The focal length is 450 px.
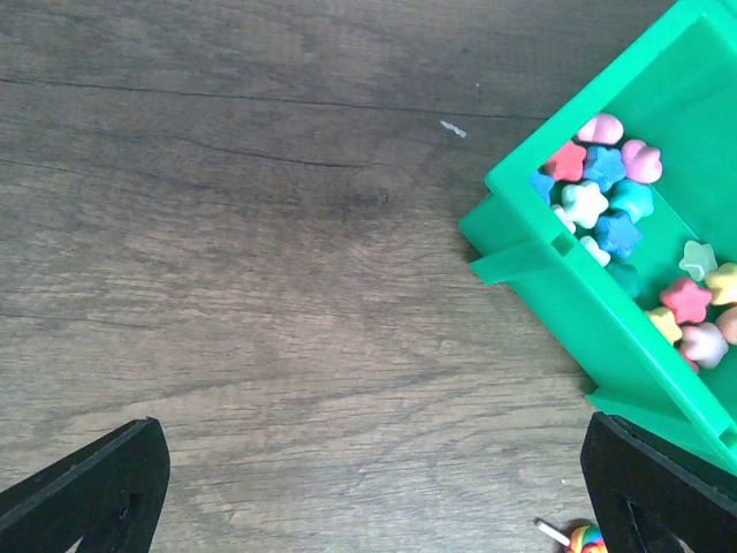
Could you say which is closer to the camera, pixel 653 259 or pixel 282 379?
pixel 282 379

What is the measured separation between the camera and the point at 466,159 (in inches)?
9.32

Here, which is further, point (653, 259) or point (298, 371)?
point (653, 259)

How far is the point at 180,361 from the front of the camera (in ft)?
0.69

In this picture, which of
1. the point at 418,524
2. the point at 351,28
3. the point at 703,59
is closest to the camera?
the point at 703,59

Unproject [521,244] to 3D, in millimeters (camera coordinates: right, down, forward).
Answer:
(59, -14, 180)

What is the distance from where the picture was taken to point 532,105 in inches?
9.63

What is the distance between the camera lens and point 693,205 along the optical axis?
23.6 cm

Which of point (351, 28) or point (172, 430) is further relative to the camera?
point (351, 28)

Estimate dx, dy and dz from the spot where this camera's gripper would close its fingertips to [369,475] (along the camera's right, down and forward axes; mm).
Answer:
(-3, 58, 119)

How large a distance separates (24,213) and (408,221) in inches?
7.12

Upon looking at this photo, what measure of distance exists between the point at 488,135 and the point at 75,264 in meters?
0.21

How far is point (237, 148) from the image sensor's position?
222 mm

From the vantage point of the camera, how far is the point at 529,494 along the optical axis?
0.22 meters

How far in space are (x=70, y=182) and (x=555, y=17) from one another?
26.9cm

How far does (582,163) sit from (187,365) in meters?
0.22

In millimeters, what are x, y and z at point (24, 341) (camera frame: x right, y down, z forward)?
(-158, 28, 202)

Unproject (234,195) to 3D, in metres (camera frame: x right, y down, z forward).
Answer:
(-0.068, -0.041, 0.220)

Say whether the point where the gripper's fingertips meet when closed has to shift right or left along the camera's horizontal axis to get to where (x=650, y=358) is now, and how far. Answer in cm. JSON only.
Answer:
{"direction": "right", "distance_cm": 9.4}

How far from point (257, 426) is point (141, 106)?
16.4cm

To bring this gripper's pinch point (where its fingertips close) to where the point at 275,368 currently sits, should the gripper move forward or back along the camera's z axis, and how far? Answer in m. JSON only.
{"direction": "forward", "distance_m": 0.119}

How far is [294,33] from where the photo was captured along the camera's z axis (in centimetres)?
23.2

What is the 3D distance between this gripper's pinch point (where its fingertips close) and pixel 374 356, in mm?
125

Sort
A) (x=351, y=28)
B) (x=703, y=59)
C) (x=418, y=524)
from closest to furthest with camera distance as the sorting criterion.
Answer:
1. (x=703, y=59)
2. (x=418, y=524)
3. (x=351, y=28)

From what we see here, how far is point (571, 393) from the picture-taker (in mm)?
231

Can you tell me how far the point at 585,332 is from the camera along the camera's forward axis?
0.655 ft

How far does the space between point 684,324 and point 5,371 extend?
32.9cm
